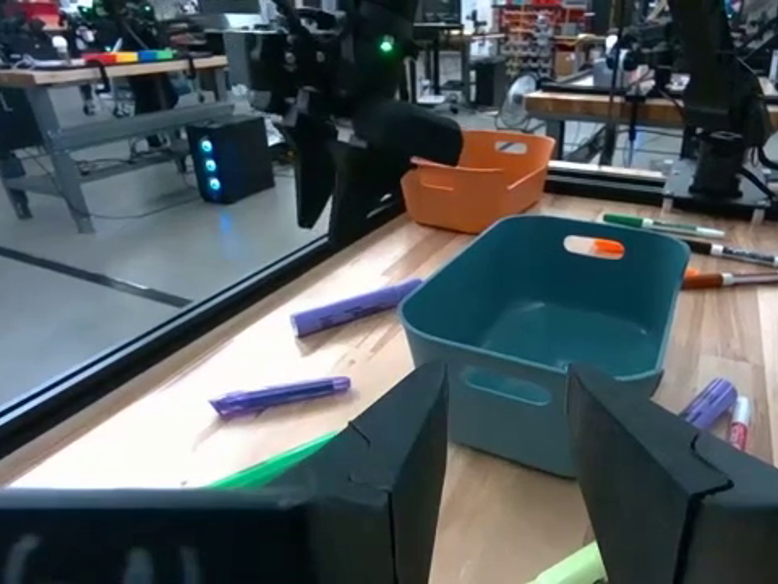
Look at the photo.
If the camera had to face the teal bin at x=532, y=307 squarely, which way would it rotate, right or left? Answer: Right.
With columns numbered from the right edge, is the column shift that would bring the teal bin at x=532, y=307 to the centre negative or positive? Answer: Positive.
